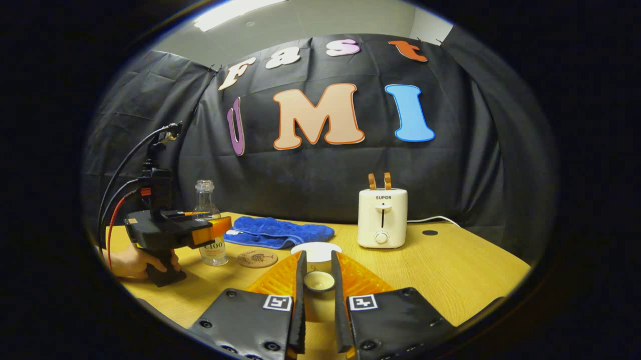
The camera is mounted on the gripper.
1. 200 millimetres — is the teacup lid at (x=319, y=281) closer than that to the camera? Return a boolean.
true
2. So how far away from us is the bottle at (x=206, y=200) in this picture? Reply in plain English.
From the viewpoint of this photo, the bottle at (x=206, y=200) is 258 millimetres away.
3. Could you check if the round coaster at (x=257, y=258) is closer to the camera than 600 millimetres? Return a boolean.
true
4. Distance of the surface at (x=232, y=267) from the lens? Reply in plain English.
Measured from the camera, the surface at (x=232, y=267) is 253 millimetres away.
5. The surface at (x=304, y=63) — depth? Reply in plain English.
The camera sees the surface at (x=304, y=63) at a depth of 608 millimetres.
